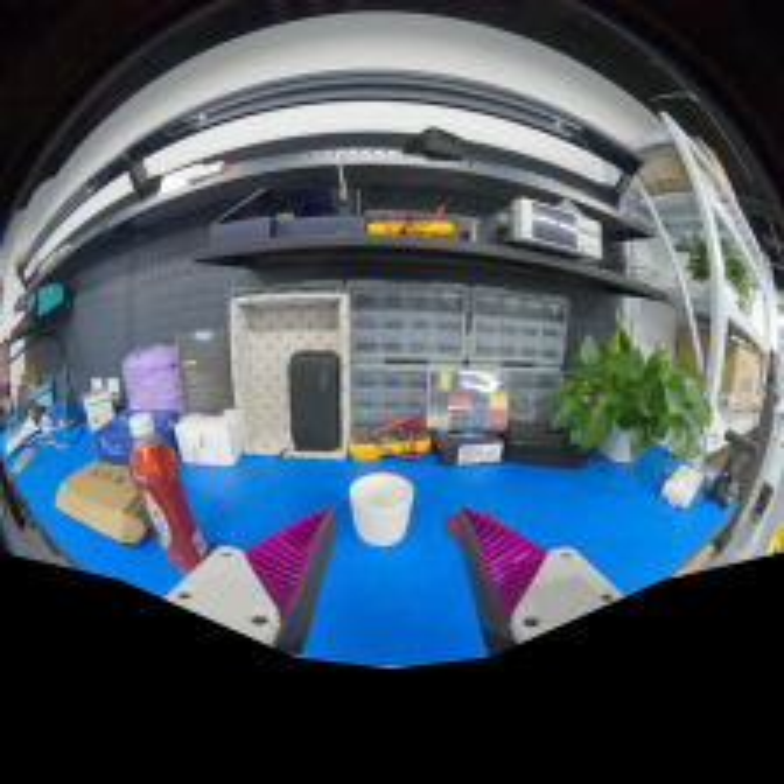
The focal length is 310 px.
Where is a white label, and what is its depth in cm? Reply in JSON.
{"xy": [470, 453], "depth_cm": 63.2}
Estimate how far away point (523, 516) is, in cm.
45.5
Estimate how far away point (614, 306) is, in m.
0.845
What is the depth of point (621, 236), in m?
0.681
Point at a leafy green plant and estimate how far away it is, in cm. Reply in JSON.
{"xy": [652, 397], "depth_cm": 43.5}
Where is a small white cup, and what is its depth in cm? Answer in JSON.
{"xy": [386, 491], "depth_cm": 43.8}
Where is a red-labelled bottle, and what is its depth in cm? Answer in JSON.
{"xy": [152, 467], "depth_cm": 24.2}
